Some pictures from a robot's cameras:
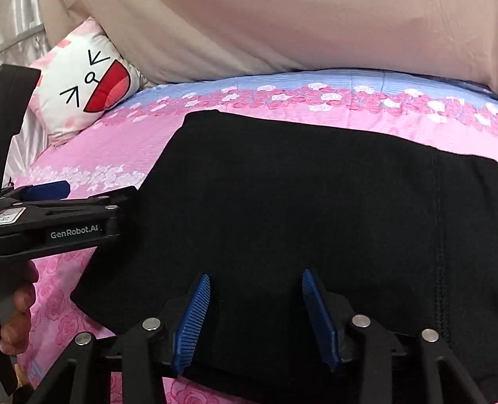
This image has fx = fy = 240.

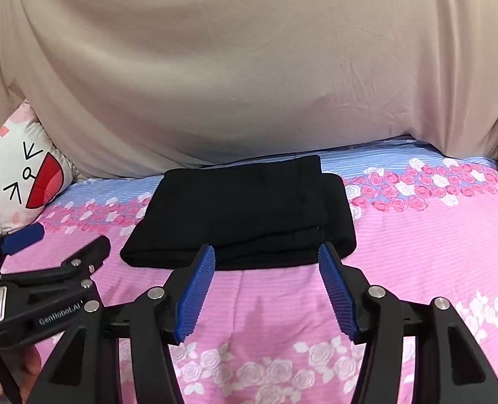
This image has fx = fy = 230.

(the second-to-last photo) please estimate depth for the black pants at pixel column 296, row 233 It's 0.129 meters away.
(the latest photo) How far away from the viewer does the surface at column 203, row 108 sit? The depth is 0.353 meters.
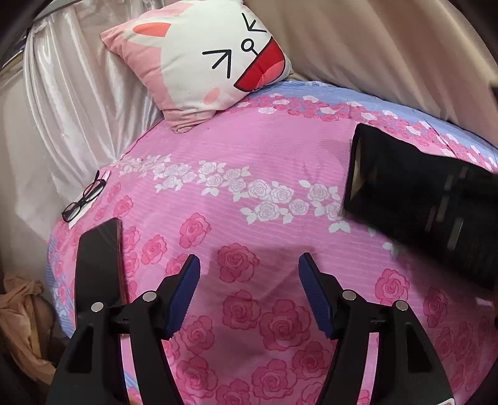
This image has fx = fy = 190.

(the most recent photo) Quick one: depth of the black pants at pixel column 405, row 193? 0.135 meters.
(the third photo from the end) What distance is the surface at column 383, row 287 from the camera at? That's 0.097 meters.
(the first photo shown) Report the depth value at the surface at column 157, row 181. Depth: 0.189 meters.
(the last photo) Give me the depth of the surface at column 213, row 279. Depth: 0.151 meters.
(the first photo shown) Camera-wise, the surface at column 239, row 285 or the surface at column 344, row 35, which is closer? Going with the surface at column 239, row 285.
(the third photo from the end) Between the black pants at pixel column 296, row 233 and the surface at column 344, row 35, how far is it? Estimated: 0.414 meters.
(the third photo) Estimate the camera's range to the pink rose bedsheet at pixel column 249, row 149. The camera is 0.265 meters from the pink rose bedsheet at pixel column 249, row 149.
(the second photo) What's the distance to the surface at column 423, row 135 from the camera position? Roughly 0.370 meters from the viewpoint.
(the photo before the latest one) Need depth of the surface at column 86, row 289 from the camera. It's 0.090 meters away.
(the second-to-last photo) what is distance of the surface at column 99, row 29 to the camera It's 0.259 meters away.
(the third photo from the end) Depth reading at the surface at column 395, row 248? Roughly 0.107 meters.
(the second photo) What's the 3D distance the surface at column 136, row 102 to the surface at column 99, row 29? Around 0.168 meters, point to point.
